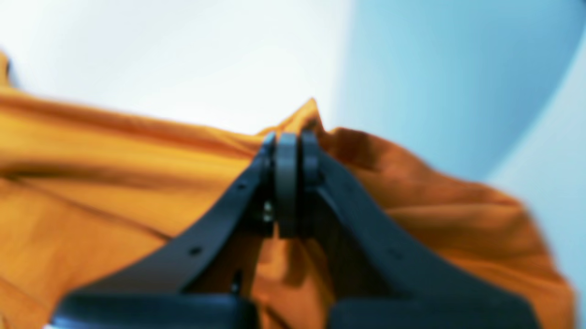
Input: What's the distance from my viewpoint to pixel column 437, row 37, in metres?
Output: Roughly 0.171 meters.
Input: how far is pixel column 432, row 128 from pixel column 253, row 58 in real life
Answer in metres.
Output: Roughly 0.128 meters in a straight line.
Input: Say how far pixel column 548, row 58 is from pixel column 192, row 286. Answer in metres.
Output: roughly 0.242 meters
